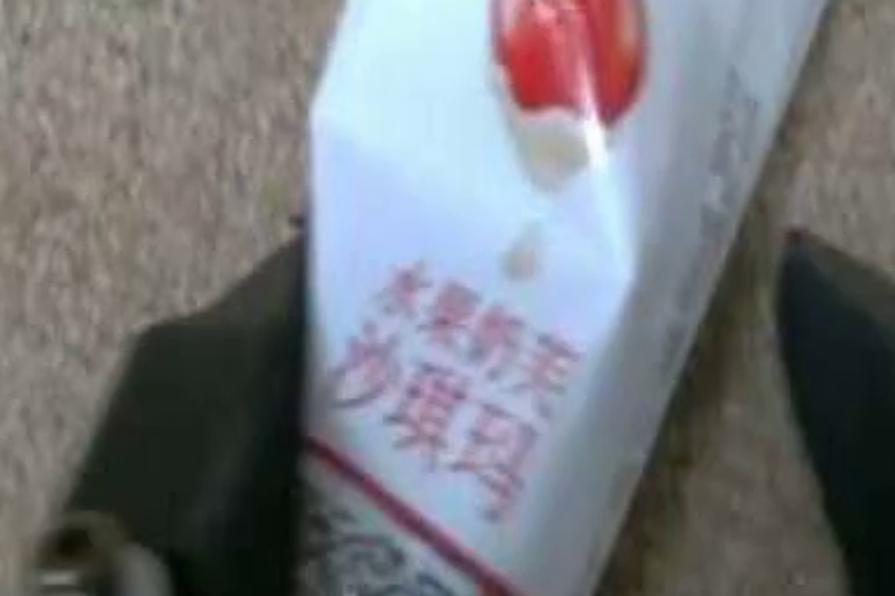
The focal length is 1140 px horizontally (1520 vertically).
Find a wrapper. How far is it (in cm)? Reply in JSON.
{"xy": [546, 207], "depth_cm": 10.6}
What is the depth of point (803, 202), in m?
0.14
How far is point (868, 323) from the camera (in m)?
0.10
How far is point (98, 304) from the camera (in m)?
0.14
